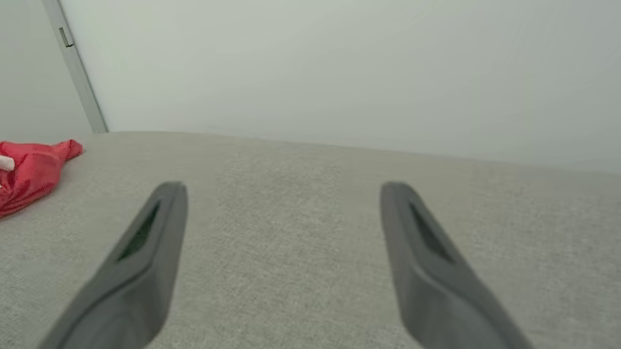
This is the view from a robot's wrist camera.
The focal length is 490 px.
the depth at the spot at pixel (x=441, y=182)? Tell me briefly.
Close to 16.0 inches.
Give me the direct distance from the spot at pixel (x=574, y=332) to the spot at pixel (x=441, y=182). Tell me briefly.
Roughly 6.9 inches.
camera to the spot at pixel (x=616, y=56) distance pls
Tell me briefly.
Its depth is about 19.5 inches.
i need the depth for the spot at pixel (x=574, y=332)
Tell me briefly.
9.8 inches.
Need depth of the spot at pixel (x=421, y=55) from the camera. Tell me briefly.
Depth: 23.1 inches.
What's the depth to the spot at pixel (x=57, y=128)? Tell me briefly.
Roughly 34.4 inches.
between the spot at pixel (x=313, y=262) and the spot at pixel (x=445, y=185) which is further from camera
Tell me briefly.
Farther: the spot at pixel (x=445, y=185)
How long would a straight line from the spot at pixel (x=421, y=55) to the spot at pixel (x=313, y=262) be? Tell me briefly.
I get 14.1 inches.
